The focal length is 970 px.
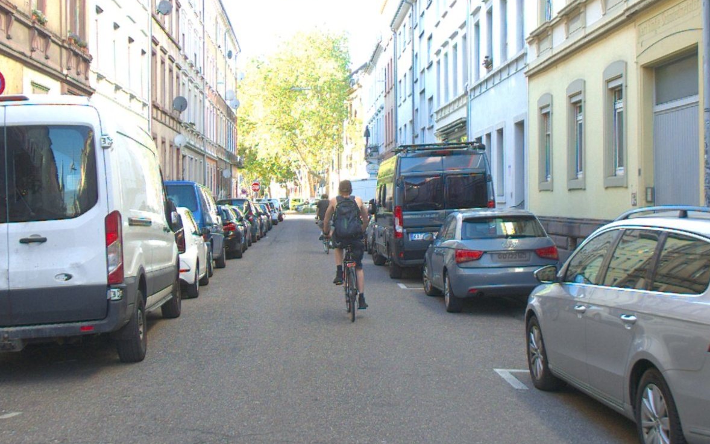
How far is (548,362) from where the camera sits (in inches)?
324

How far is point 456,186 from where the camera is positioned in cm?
1901

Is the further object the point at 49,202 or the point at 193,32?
the point at 193,32

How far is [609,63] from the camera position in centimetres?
1862

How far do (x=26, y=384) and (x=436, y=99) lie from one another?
3454 cm

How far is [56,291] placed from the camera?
8648 millimetres

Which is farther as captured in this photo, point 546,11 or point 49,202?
point 546,11

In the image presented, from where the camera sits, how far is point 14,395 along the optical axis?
8275 mm

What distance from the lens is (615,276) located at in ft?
21.8

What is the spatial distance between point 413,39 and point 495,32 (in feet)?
69.3

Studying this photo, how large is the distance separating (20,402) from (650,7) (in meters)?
12.2

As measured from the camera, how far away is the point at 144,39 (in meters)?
37.0

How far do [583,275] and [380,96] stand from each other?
6594 cm

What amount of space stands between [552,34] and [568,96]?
6.05ft

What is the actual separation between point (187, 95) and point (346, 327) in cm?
4010

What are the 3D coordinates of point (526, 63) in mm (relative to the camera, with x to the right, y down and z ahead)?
(4456, -3940, 25327)

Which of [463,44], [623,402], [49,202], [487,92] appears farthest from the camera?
[463,44]

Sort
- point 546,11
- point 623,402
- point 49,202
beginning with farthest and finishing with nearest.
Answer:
1. point 546,11
2. point 49,202
3. point 623,402

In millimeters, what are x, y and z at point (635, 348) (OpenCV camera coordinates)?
(1707, 733, 5983)

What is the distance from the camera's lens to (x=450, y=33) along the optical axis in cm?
3798

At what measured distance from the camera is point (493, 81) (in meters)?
29.7

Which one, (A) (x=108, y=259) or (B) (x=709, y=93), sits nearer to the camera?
(A) (x=108, y=259)

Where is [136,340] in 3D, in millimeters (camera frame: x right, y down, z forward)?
(-2129, 1099, 9468)
